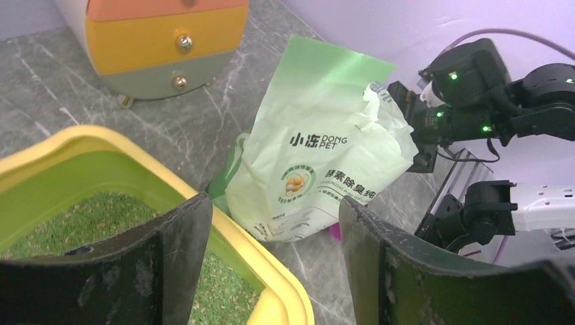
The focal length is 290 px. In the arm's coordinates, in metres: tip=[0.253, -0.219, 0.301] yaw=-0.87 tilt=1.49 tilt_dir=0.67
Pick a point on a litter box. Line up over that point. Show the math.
Litter box: pixel (87, 162)
Where the gripper would land: (208, 293)
Offset right in the image ≈ -0.156 m
Offset up in the image ≈ 0.107 m
Image right, in the arm's axes = (cos(yaw), sin(yaw)) = (cos(-0.87), sin(-0.87)) = (0.645, -0.764)
Image up, in the arm's axes = (-sin(yaw), cos(yaw)) = (0.764, 0.645)
Move = offset right · image right + offset up · image up = -0.156 · (0.645, -0.764) + 0.107 · (0.764, 0.645) = (-0.019, 0.188) m
Target = tip + move = (0.253, -0.219) + (-0.019, 0.188) = (0.234, -0.031) m
Distance to move = √((-0.019)² + 0.188²) = 0.189 m
Already lined up (within 0.02 m)? 0.189 ≥ 0.02, so no
